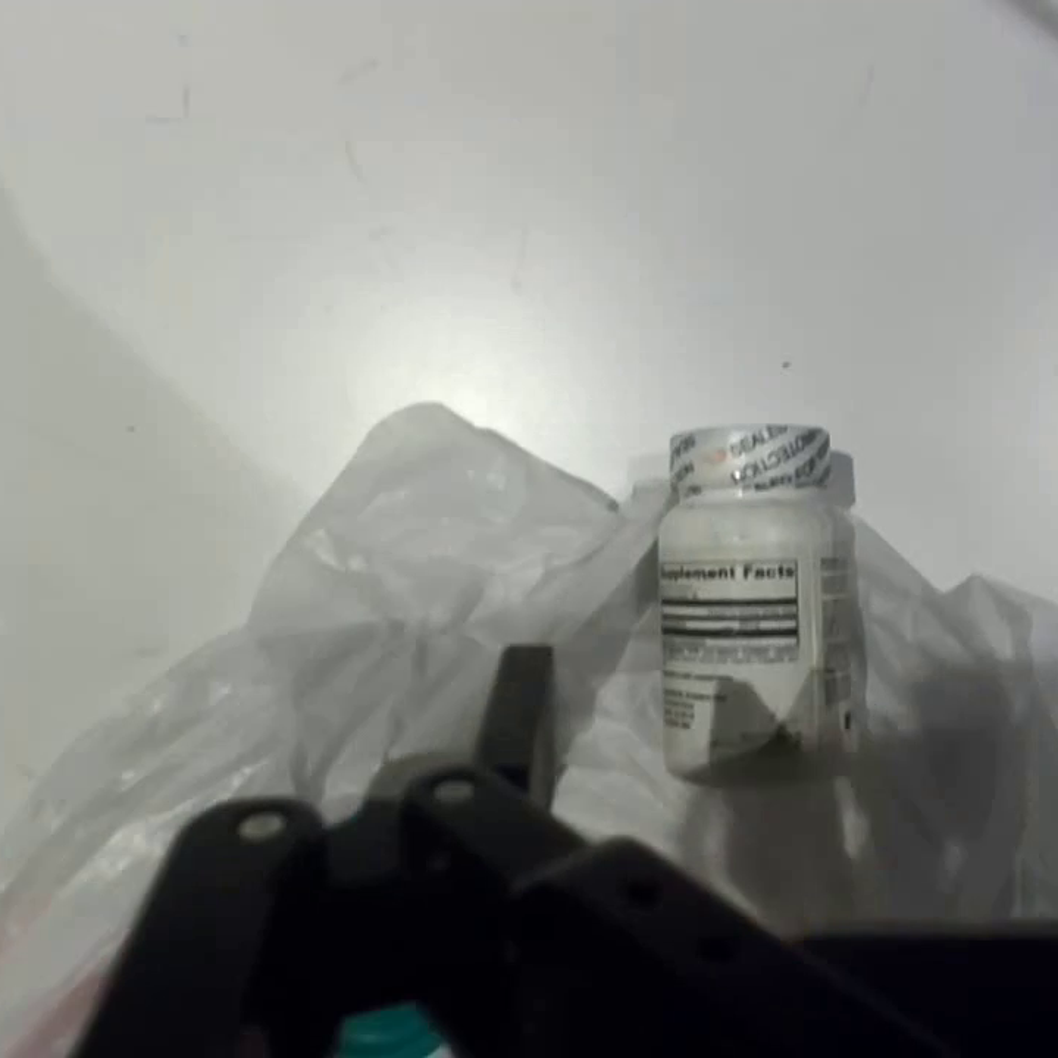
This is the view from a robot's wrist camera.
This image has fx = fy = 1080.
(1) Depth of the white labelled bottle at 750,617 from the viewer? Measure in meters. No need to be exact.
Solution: The white labelled bottle at 750,617 lies at roughly 0.24 meters from the camera.
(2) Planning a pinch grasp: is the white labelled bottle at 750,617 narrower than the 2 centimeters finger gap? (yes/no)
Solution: No.
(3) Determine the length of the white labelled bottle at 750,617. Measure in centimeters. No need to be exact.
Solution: From one end to the other, the white labelled bottle at 750,617 is roughly 8 centimeters.
